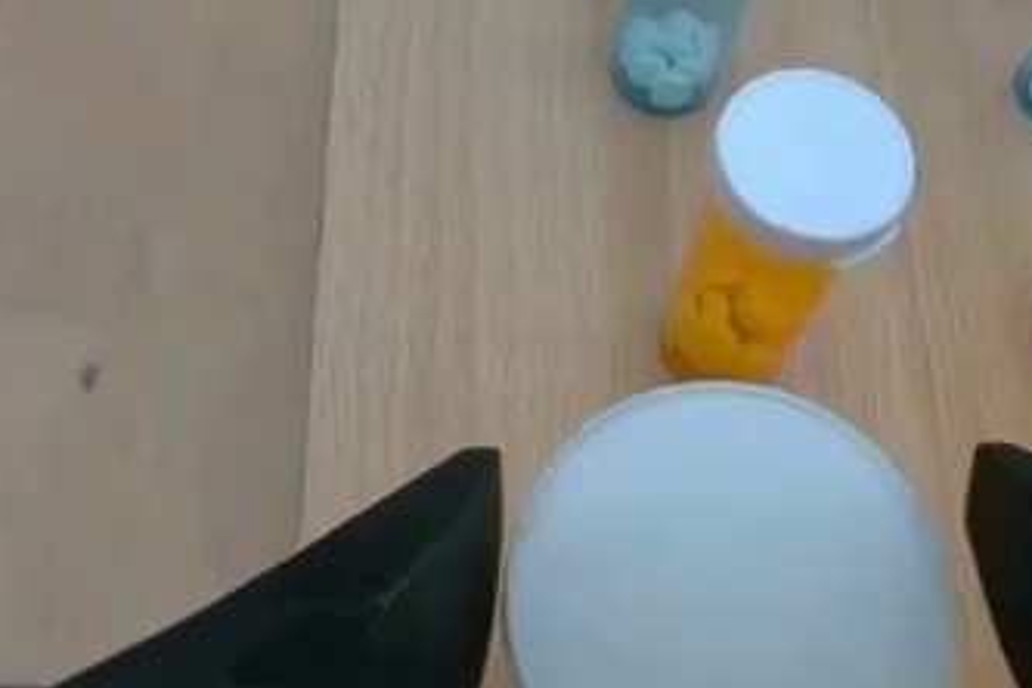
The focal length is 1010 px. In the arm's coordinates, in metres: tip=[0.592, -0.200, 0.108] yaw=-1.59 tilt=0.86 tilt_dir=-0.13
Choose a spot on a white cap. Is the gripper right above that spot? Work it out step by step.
White cap: pixel (711, 602)
Where the gripper would land: (733, 482)
Offset right in the image ≈ -0.006 m
Offset up in the image ≈ -0.016 m
Image right, in the arm's axes = (cos(yaw), sin(yaw)) = (cos(-1.59), sin(-1.59)) = (-0.019, -1.000)
Image up, in the arm's axes = (-sin(yaw), cos(yaw)) = (1.000, -0.019)
Move = offset right × image right + offset up × image up = -0.006 × (-0.019, -1.000) + (-0.016) × (1.000, -0.019) = (-0.016, 0.006) m
Target = tip + move = (0.592, -0.200) + (-0.016, 0.006) = (0.576, -0.194) m
Distance to move = √((-0.016)² + 0.006²) = 0.017 m
Lined up (within 0.02 m)? 0.017 < 0.02, so yes
